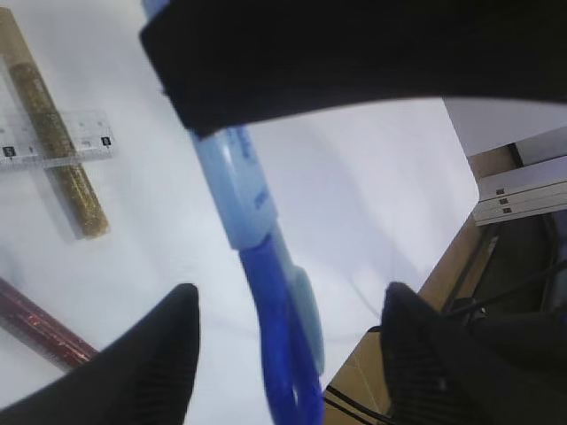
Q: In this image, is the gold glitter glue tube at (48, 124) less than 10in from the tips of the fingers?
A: yep
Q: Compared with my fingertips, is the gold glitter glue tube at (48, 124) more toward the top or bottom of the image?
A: top
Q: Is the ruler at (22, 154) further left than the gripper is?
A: yep
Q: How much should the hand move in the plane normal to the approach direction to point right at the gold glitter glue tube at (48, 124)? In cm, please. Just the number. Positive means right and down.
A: -12.6, -2.6
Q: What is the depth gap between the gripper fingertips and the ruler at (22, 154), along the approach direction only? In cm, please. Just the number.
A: 10.7
